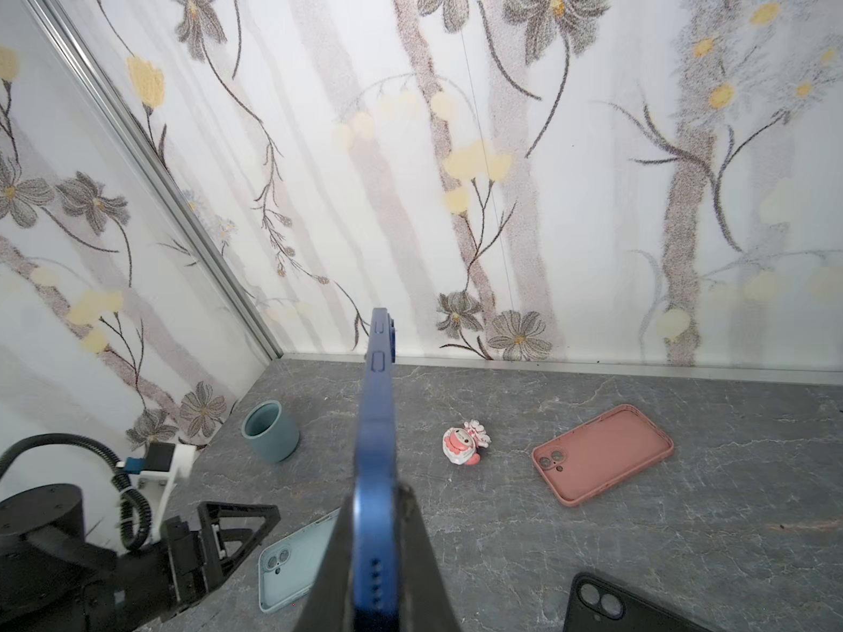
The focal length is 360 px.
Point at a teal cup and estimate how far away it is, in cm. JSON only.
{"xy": [271, 440], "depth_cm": 61.1}
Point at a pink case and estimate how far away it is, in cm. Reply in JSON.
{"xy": [601, 455], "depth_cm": 45.1}
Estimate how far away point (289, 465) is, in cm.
62.6
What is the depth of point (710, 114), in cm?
37.1
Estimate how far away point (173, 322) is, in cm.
74.4
